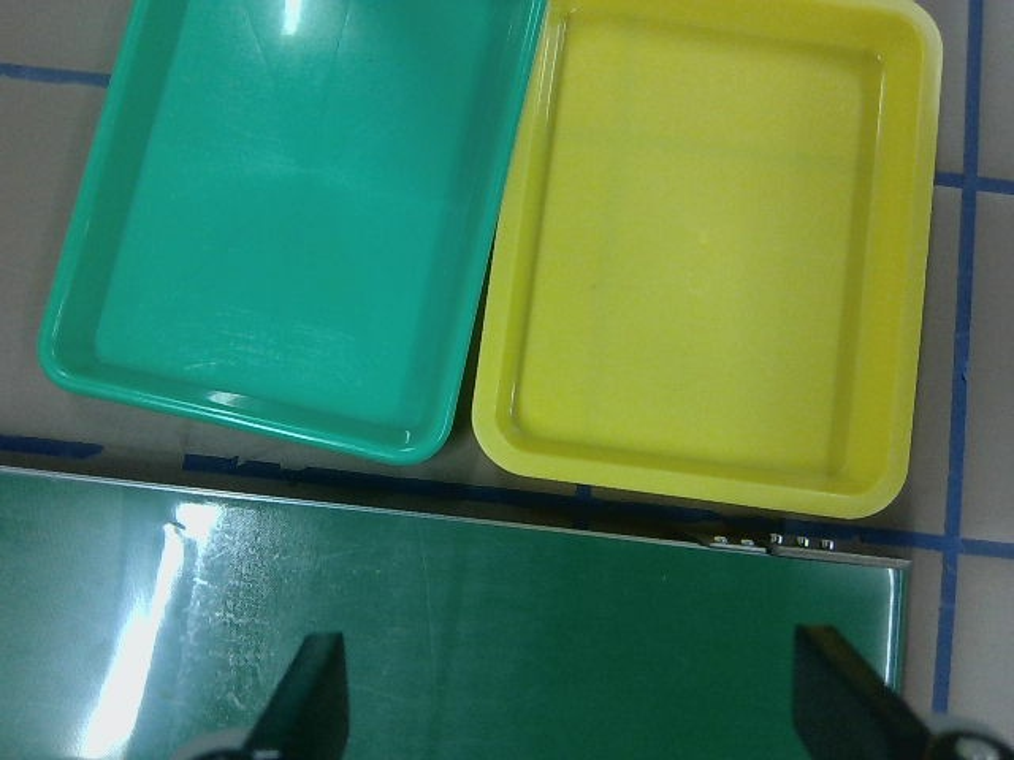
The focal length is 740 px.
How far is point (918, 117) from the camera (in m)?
0.455
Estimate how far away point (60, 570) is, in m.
0.379
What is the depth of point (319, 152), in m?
0.467
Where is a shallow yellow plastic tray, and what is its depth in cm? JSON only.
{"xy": [705, 304], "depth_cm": 46.8}
